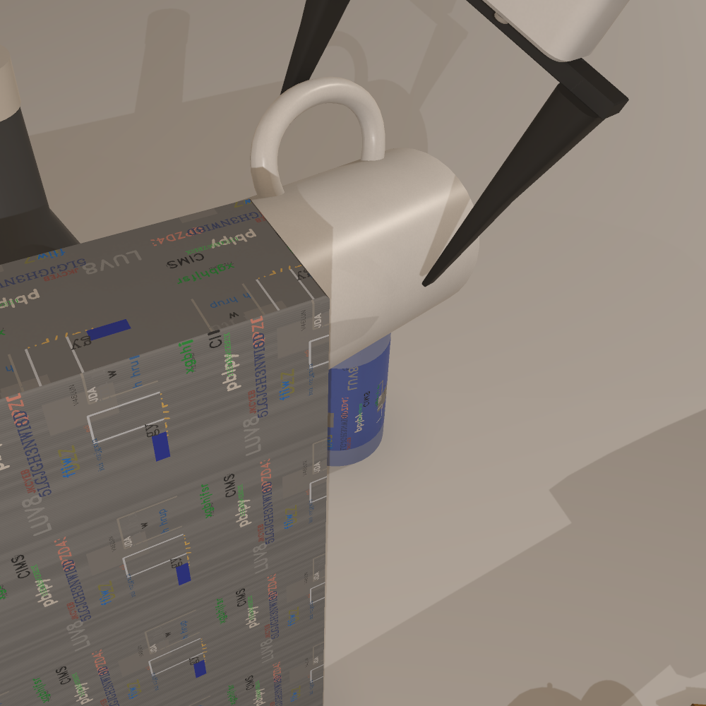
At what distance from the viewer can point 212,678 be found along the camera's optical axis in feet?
1.080

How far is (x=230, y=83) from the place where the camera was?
3.052 feet

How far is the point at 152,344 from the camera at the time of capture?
219 mm

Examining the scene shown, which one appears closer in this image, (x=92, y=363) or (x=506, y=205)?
(x=92, y=363)

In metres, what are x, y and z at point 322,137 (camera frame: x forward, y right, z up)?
(0.858, -0.028, 0.204)

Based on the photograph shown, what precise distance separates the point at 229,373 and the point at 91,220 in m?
0.559

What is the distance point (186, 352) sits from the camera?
0.222 meters

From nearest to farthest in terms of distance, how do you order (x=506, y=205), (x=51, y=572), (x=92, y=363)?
1. (x=92, y=363)
2. (x=51, y=572)
3. (x=506, y=205)

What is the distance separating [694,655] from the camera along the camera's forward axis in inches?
18.91

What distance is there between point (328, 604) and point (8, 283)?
12.37 inches

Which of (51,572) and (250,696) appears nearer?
(51,572)

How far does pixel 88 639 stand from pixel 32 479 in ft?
0.257

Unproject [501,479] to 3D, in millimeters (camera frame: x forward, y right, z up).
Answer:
(563, 92, -78)

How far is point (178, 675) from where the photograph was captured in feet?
1.038

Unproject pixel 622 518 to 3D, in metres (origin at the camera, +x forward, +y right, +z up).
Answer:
(0.544, 0.162, -0.099)

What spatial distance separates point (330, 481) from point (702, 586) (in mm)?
223

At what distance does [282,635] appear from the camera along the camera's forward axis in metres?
0.334

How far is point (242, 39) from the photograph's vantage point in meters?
1.006

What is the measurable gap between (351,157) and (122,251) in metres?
0.610

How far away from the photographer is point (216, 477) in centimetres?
25.8

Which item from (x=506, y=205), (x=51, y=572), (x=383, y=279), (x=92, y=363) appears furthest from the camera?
(x=383, y=279)

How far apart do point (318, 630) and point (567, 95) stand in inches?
8.34
